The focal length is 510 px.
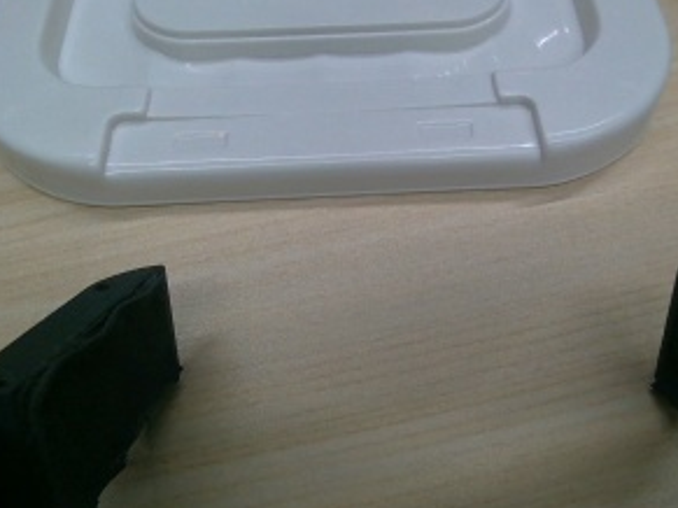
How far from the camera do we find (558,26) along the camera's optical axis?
0.130 meters

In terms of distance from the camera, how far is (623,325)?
0.327 ft

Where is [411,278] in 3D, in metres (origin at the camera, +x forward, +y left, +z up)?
(0.108, -0.016, -0.005)

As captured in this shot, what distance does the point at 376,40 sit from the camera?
12.6 cm

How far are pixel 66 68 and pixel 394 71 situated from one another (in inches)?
3.24

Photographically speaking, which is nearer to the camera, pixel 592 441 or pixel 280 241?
pixel 592 441

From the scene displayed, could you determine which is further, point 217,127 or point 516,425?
point 217,127

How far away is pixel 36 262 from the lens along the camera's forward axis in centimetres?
11.5

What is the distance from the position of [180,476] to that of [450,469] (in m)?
0.049

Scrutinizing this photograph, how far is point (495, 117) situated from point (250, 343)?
7.3 cm

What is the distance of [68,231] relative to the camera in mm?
118

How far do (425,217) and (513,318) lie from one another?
3.0 centimetres

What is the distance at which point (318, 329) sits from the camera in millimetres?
104

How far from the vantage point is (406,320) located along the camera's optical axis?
10.3 cm

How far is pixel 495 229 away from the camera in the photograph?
111 mm

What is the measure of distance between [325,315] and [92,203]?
0.060 metres

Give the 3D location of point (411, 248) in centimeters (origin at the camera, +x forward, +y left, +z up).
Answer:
(11.1, -1.6, 0.1)

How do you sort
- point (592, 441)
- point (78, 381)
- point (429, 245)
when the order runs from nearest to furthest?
point (78, 381) → point (592, 441) → point (429, 245)

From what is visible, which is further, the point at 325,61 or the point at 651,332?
the point at 325,61

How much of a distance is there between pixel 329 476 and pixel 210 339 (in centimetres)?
3.6

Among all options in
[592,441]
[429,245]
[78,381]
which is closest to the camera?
[78,381]

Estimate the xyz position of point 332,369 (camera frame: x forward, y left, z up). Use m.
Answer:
(0.100, 0.001, -0.023)

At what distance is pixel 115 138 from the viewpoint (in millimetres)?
115
